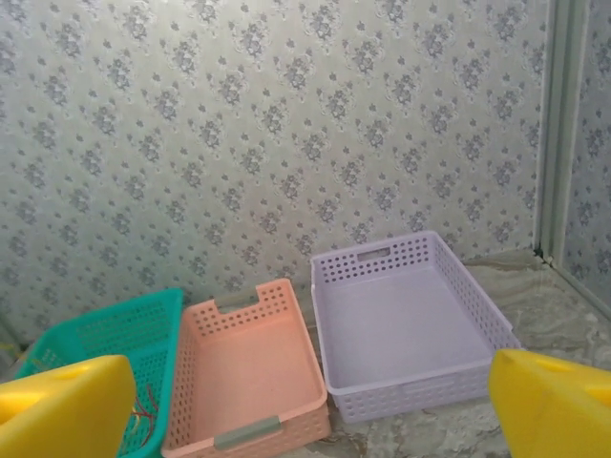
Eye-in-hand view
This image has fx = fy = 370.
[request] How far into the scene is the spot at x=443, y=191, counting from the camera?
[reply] 725 millimeters or so.
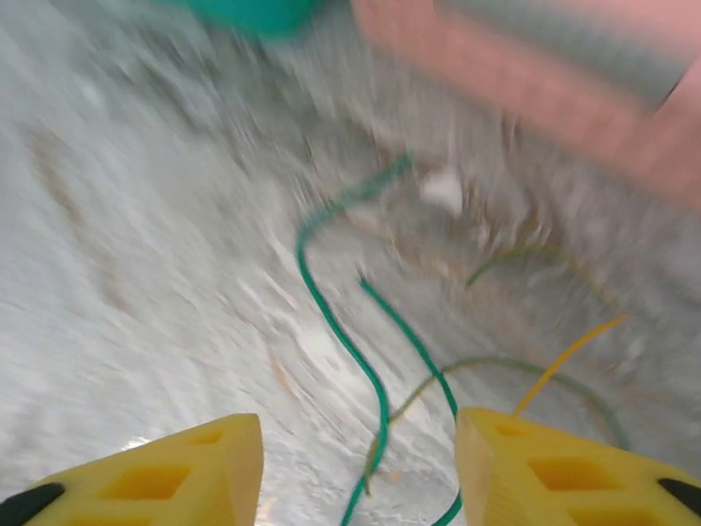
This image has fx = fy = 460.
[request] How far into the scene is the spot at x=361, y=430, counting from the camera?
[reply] 198 millimeters or so.
